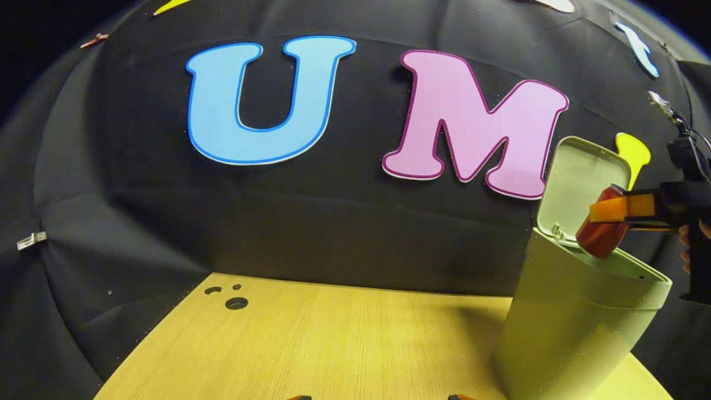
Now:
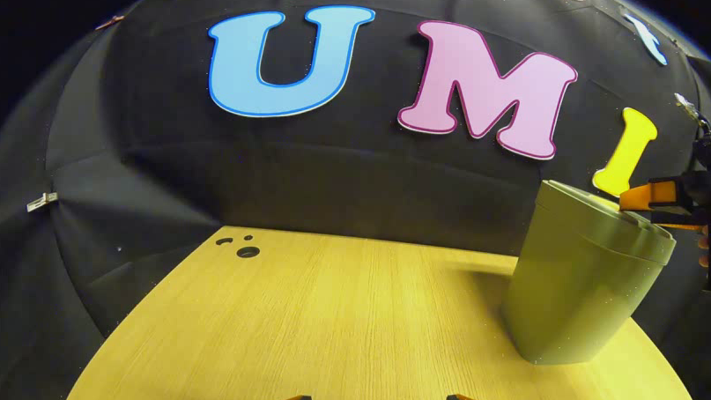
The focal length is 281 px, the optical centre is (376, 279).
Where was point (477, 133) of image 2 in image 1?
[465, 176]
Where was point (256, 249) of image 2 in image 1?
[245, 300]
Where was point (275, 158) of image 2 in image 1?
[259, 207]
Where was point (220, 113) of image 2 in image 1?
[201, 159]
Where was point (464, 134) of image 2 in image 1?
[452, 178]
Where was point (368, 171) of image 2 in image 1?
[354, 220]
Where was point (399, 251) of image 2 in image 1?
[389, 298]
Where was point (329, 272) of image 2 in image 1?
[317, 325]
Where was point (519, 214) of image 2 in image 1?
[511, 257]
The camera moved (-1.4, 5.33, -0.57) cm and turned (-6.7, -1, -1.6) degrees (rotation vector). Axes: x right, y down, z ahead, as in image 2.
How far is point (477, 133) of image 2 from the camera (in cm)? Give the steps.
In image 1: (465, 176)
Lens distortion: too large to triangulate
Estimated depth ≈ 47.3 cm
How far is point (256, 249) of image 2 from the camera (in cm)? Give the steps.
In image 1: (245, 300)
Lens distortion: too large to triangulate
Estimated depth ≈ 62.8 cm
